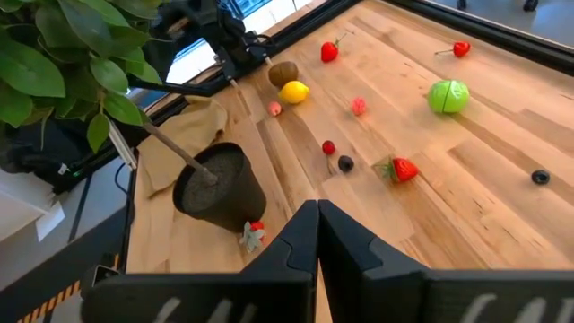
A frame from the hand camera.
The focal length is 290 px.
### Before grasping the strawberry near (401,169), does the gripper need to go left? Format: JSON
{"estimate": false}

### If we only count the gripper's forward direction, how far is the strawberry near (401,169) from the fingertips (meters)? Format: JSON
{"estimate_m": 0.241}

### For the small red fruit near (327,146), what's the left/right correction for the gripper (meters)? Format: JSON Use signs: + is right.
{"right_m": 0.043}

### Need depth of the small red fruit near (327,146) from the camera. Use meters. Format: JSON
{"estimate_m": 0.459}

